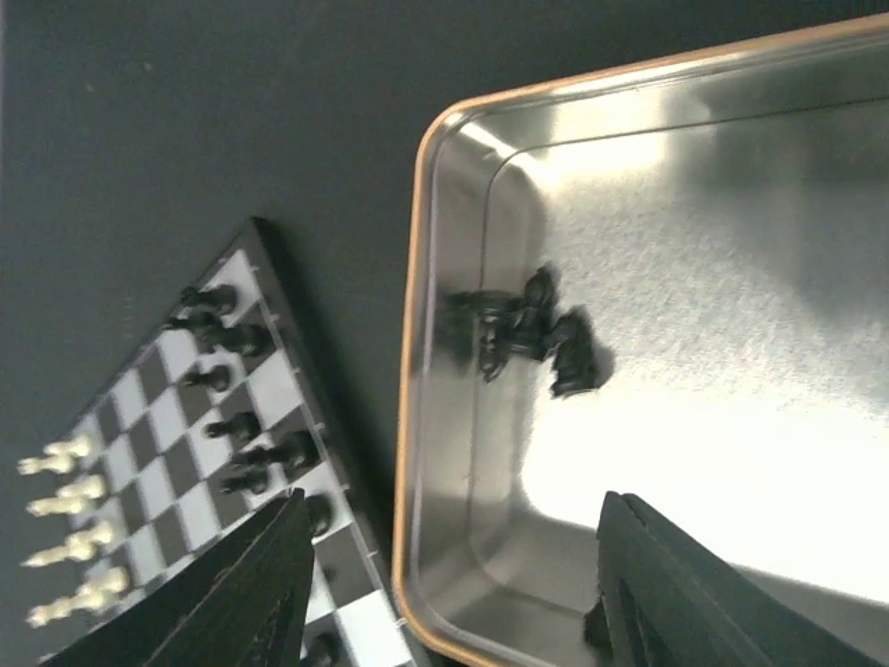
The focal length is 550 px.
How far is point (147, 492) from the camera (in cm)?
34.3
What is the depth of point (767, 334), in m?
0.175
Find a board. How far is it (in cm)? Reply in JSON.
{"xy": [161, 468], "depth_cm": 33.5}
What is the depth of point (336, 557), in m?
0.255
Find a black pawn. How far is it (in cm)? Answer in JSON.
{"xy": [220, 299], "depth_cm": 29.5}
